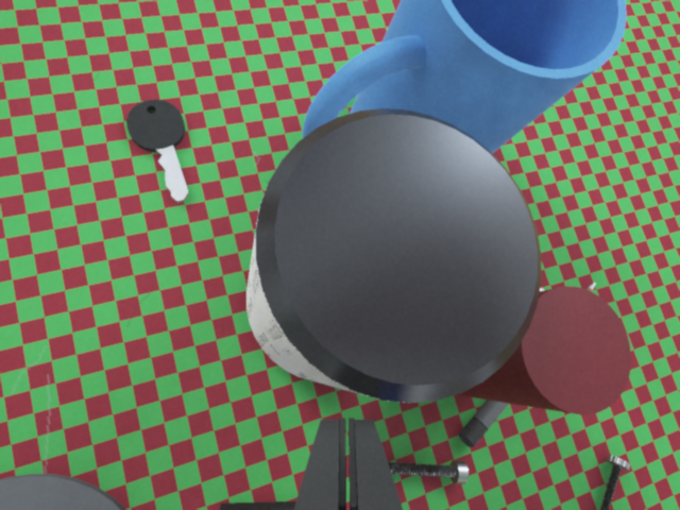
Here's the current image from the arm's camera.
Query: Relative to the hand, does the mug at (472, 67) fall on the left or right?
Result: right
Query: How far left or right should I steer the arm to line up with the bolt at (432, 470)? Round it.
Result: 4 centimeters right
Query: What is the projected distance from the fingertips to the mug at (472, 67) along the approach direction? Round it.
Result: 5 centimeters
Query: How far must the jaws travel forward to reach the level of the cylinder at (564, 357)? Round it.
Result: 3 centimeters
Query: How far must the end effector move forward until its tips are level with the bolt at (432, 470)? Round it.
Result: 7 centimeters
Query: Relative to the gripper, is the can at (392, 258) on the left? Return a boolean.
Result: false
